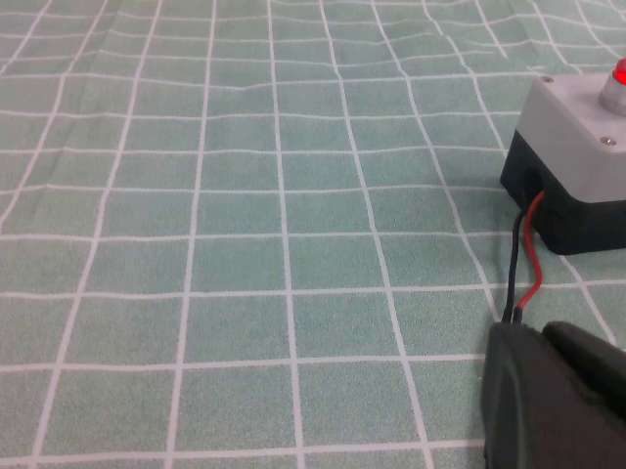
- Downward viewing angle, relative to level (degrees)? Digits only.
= 42
